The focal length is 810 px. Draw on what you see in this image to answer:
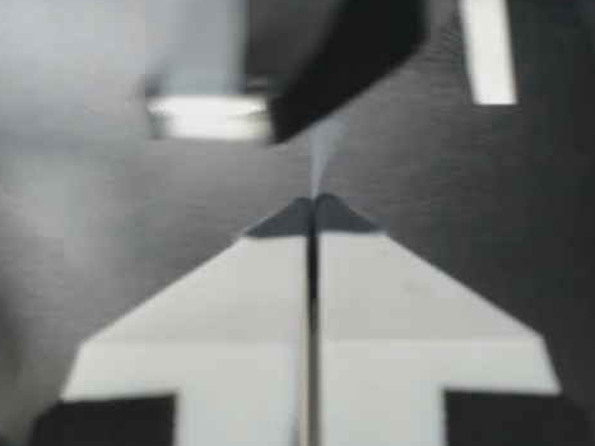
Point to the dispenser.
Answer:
(372, 14)

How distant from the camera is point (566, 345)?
0.670 ft

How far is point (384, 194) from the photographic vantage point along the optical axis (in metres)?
0.219

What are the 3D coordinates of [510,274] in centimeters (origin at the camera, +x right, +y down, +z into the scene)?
(5.4, 1.3, 20.6)

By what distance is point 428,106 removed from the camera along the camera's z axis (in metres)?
0.198

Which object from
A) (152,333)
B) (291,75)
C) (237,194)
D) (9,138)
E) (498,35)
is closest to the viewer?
(152,333)

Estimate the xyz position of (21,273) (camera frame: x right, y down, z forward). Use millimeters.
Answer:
(-123, 22, 362)

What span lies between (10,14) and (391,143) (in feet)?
0.512

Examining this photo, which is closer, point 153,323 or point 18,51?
point 153,323

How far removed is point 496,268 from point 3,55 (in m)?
0.199

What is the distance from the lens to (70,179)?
0.308 meters

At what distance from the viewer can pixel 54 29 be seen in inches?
10.83

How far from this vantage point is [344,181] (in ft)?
0.740

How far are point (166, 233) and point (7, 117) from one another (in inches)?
3.40

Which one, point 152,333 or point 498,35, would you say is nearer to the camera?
point 152,333

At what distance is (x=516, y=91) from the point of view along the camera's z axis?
0.599 ft

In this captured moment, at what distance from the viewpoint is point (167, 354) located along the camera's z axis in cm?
6.7
